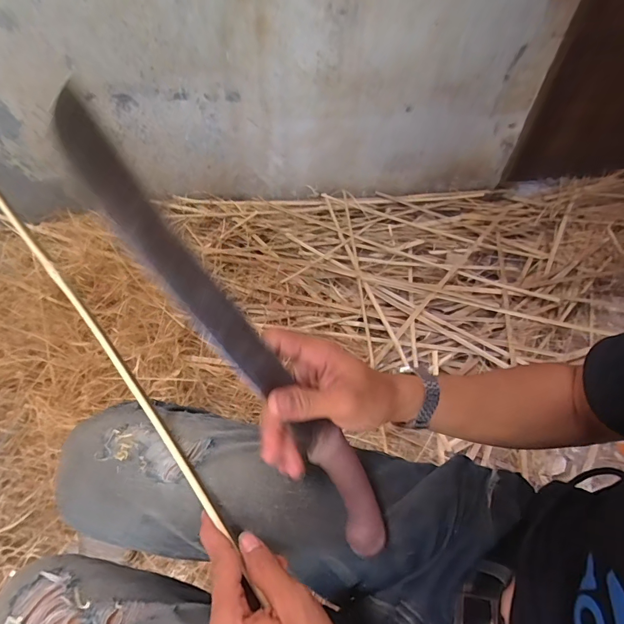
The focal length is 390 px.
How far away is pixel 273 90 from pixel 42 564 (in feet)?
3.619

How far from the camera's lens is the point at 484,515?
42.3cm

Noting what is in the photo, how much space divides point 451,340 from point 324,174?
2.174 feet

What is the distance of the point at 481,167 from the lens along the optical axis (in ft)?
4.274

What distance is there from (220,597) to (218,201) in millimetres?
1159

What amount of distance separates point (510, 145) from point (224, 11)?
3.082ft

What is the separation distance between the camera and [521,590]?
1.164 ft

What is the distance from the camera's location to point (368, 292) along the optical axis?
3.371 feet

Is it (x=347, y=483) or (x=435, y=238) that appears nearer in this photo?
(x=347, y=483)

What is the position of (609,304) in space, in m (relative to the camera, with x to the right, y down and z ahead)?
(0.843, -0.022, 1.109)

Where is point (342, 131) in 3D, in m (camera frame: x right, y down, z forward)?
(0.089, -0.531, 1.149)

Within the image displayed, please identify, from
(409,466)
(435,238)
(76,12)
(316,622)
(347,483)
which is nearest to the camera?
(316,622)

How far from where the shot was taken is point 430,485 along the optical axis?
417 millimetres

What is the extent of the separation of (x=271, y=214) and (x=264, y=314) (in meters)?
0.385

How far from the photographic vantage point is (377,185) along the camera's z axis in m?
1.294

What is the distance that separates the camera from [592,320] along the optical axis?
1071mm

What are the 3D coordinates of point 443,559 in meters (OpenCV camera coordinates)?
(0.136, 0.255, 0.403)

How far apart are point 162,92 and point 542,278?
3.814 ft

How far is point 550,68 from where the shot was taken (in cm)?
108.8

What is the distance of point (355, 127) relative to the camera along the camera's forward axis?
3.770ft

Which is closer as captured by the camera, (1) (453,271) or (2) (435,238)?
(1) (453,271)

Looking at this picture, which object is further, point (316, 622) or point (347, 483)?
point (347, 483)

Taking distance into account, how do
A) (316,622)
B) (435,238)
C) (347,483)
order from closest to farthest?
(316,622) → (347,483) → (435,238)
